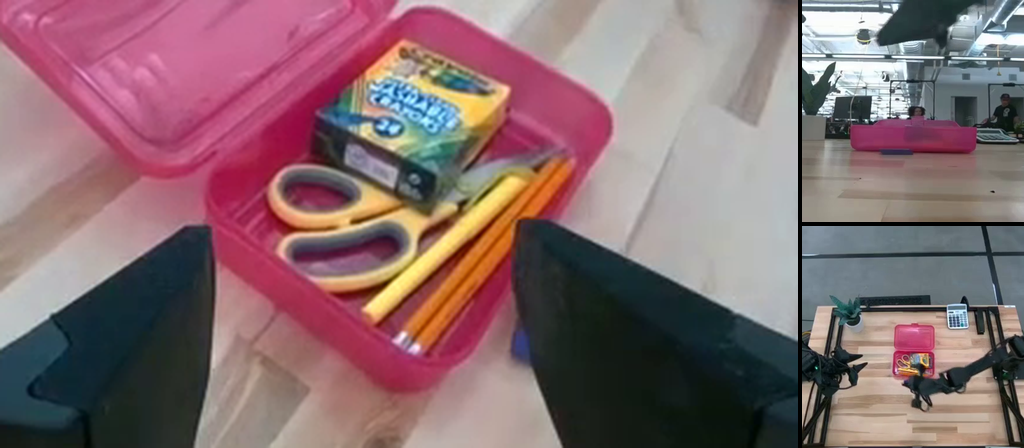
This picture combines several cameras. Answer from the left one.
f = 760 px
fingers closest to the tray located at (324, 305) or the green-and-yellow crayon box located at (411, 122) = the tray
